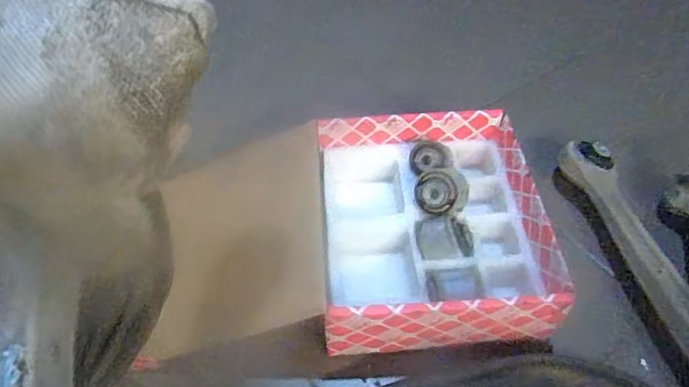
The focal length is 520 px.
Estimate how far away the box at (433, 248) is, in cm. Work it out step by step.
Edge pixels: (326, 280), (572, 282)
Actual size ≈ 26.2 cm
Size in pixels = √((572 − 326)² + (282 − 280)²) = 246 px
Distance = focal length × actual size / size in pixels = 520 × 26.2 / 246 = 55.4 cm
